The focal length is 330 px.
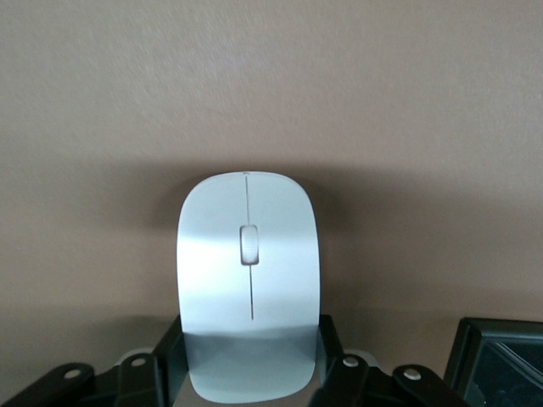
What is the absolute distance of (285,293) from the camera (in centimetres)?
13.3

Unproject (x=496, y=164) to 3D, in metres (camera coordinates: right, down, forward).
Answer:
(0.104, -0.020, 0.152)

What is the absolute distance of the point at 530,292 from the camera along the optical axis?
6.80 inches

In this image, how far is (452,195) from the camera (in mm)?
154

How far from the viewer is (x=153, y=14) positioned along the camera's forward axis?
12.1 cm

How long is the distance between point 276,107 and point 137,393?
0.110 m

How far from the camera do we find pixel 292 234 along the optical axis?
13.2 cm

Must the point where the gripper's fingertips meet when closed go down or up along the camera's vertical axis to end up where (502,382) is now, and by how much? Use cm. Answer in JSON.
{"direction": "down", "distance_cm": 2.9}

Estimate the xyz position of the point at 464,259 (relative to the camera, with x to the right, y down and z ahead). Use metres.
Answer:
(0.095, 0.026, 0.163)

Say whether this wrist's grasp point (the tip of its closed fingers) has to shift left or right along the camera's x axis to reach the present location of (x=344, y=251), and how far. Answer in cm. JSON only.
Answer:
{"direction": "right", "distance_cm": 4.3}

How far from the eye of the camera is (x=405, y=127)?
0.468 feet

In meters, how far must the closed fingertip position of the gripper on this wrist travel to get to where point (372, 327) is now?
0.060

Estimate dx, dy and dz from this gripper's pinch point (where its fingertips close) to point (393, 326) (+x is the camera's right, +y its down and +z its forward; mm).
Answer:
(72, -1, 4)

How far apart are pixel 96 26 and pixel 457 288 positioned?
0.198m

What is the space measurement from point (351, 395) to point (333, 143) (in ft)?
0.309

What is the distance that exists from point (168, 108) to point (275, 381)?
0.123 m

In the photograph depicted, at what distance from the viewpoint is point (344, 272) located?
0.157 meters

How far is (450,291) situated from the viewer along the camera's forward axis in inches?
6.56

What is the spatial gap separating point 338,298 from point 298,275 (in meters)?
0.039

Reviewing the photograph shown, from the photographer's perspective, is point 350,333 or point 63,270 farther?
point 350,333

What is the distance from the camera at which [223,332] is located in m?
0.134

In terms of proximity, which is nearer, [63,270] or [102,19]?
[102,19]

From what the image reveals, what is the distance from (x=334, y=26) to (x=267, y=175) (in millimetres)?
64

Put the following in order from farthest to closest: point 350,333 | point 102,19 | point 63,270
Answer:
point 350,333 → point 63,270 → point 102,19

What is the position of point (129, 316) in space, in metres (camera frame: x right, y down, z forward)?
(-0.066, 0.050, 0.149)

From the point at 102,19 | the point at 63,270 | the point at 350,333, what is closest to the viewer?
the point at 102,19
